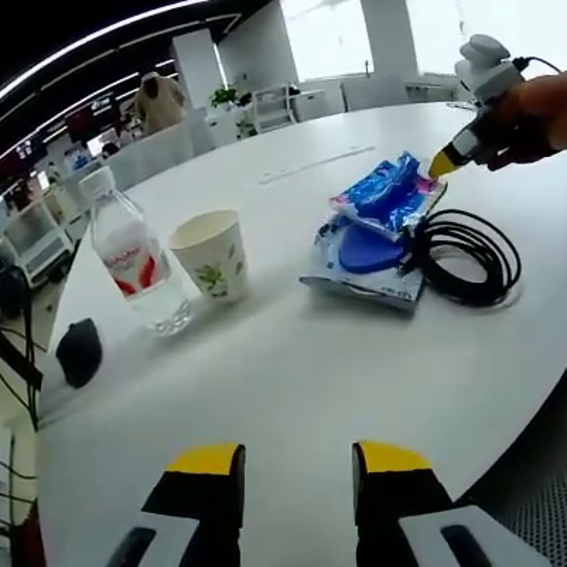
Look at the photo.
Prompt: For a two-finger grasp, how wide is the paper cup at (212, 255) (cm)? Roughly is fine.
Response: Roughly 6 cm

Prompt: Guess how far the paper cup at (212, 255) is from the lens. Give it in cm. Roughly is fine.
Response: Roughly 25 cm

